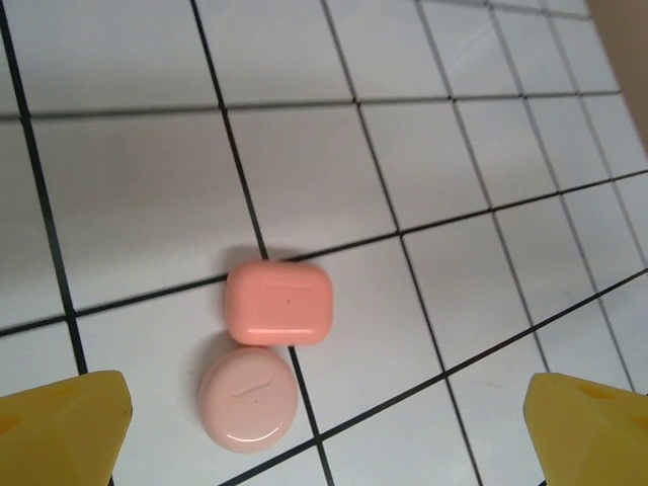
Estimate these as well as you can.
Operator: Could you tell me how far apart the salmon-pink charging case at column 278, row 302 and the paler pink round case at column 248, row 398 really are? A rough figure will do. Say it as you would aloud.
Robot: five centimetres
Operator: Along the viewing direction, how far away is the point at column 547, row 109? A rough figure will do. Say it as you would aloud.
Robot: forty centimetres
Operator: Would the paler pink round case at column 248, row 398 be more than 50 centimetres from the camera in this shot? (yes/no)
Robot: no
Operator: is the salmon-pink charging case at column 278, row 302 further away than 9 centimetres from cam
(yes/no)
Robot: yes
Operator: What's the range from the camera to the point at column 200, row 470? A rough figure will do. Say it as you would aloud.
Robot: nineteen centimetres
